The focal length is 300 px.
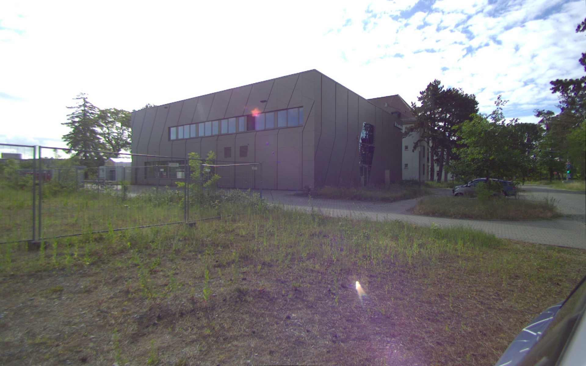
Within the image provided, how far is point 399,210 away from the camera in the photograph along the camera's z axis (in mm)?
13062

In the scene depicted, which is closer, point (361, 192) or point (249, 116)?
point (361, 192)

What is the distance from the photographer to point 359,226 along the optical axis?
8.35 metres

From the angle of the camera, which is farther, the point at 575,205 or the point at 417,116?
the point at 417,116

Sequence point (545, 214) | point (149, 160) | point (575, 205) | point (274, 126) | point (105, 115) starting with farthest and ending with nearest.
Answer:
1. point (105, 115)
2. point (149, 160)
3. point (274, 126)
4. point (575, 205)
5. point (545, 214)

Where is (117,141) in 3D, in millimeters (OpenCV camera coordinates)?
(-42769, -9294, 75782)

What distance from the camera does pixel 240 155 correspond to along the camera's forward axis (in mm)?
30219

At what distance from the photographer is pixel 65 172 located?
25.3 m

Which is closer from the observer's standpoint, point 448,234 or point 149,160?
point 448,234

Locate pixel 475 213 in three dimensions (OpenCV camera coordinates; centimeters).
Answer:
(712, 127, 1155)

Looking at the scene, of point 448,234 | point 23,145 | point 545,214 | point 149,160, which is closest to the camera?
point 23,145

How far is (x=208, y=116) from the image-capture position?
108 feet

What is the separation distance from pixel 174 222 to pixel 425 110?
52999 millimetres

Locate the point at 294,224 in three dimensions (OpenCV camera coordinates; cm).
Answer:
(15, 118, 824)

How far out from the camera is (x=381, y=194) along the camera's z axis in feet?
59.5

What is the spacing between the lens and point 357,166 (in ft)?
107

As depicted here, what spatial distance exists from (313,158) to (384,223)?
17.2 meters

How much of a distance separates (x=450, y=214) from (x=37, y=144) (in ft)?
42.1

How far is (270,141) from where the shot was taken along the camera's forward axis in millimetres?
28007

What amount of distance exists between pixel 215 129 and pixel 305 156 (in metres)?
15.4

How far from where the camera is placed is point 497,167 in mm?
15079

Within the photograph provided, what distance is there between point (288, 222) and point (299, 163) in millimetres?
17852

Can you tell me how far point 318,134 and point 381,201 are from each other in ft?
34.1
